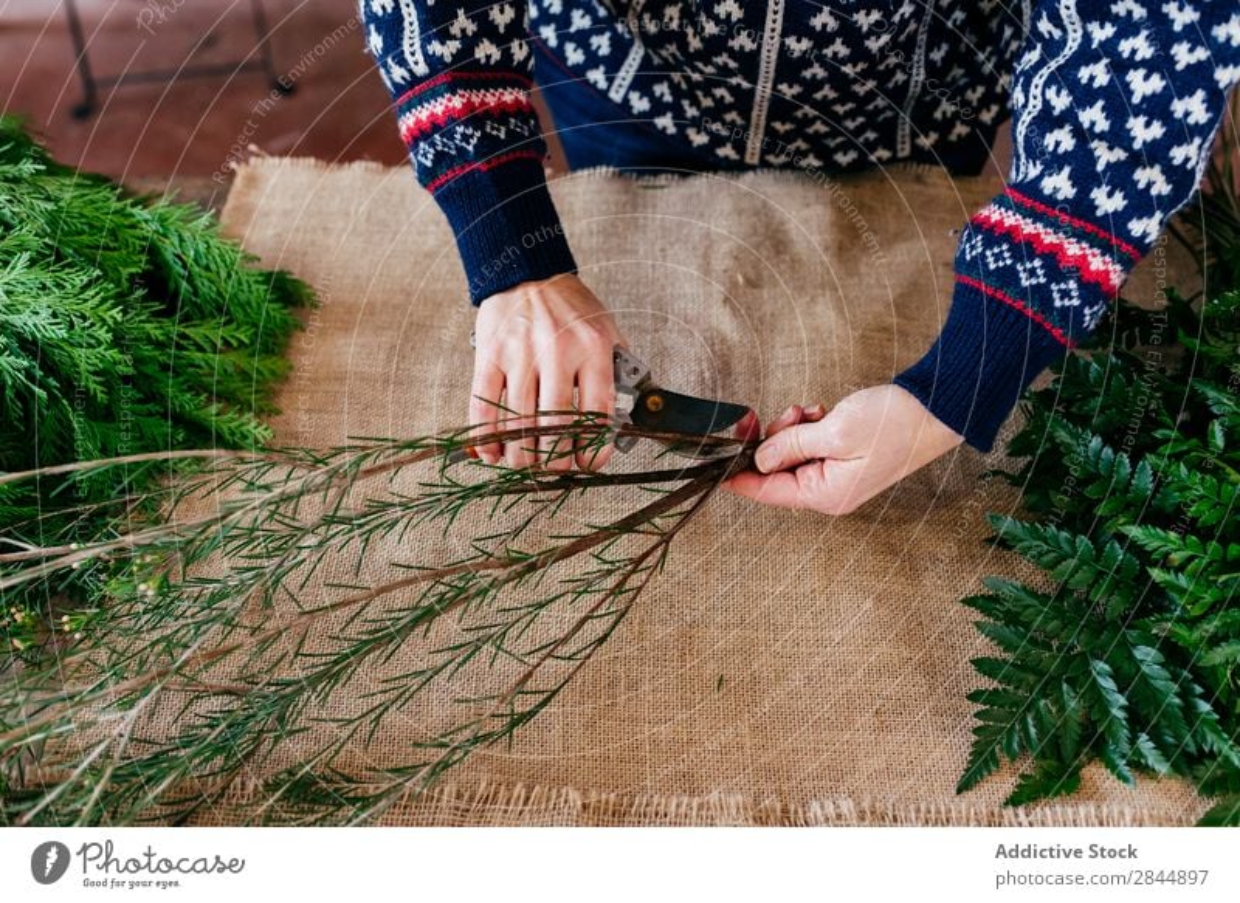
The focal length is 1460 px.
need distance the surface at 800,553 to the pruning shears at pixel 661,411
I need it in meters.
0.13 meters
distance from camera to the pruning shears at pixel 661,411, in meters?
0.92 meters
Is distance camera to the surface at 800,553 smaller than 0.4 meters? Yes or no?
No
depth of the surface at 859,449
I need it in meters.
0.89 meters
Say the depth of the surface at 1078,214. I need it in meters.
0.87 meters
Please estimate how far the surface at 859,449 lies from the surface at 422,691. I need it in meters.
0.30 meters
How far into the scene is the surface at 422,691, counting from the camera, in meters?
0.88 meters
